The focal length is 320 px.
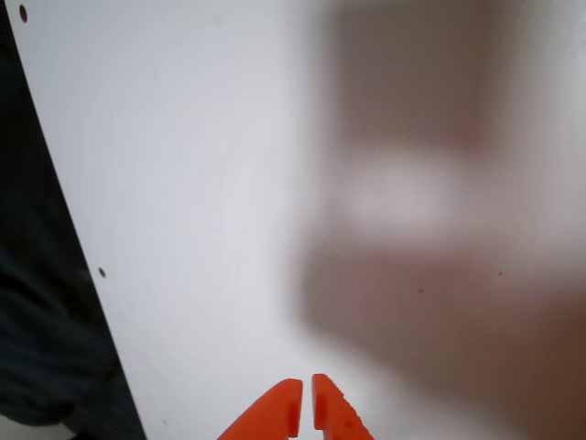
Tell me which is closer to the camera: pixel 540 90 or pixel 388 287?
pixel 540 90

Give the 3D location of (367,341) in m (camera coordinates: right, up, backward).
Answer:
(0.027, -0.042, -0.113)

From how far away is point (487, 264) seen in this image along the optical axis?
8.2 cm

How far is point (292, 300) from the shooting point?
125 millimetres

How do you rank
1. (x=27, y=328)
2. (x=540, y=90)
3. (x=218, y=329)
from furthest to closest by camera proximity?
(x=27, y=328) → (x=218, y=329) → (x=540, y=90)

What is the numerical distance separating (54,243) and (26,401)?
29.4cm

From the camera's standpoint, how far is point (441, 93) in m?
0.07

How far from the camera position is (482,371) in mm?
95

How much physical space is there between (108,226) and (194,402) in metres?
0.13

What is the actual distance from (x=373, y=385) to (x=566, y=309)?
2.72 inches

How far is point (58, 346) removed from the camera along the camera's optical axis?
35.4 centimetres

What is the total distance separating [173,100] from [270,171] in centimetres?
4.7

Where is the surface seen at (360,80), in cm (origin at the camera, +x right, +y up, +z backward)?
(1.8, 3.7, -8.2)

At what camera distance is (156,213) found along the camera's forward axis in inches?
5.89

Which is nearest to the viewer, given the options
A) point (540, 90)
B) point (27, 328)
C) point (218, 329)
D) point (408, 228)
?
point (540, 90)

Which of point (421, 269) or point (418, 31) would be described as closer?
point (418, 31)

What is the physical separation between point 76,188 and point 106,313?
96 millimetres

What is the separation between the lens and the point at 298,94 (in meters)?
0.09

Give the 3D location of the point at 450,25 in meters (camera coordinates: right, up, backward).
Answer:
(0.034, 0.043, -0.068)

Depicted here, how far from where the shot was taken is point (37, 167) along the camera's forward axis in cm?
26.1

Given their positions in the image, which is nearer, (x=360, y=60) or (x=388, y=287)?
(x=360, y=60)

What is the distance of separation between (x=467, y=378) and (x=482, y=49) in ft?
0.30

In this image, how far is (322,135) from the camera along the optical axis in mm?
92
